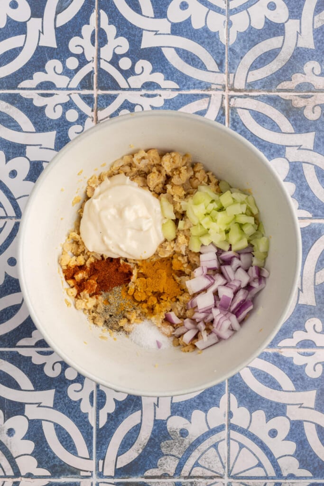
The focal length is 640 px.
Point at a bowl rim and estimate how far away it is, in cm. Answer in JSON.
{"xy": [46, 175], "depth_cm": 45.0}
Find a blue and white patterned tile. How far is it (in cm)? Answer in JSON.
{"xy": [161, 434], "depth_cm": 52.8}
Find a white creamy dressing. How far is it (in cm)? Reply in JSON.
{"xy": [122, 219], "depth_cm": 48.0}
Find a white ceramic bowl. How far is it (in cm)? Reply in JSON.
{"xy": [61, 219], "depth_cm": 48.7}
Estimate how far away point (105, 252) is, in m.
0.49
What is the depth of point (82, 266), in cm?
49.7
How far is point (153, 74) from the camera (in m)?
0.52
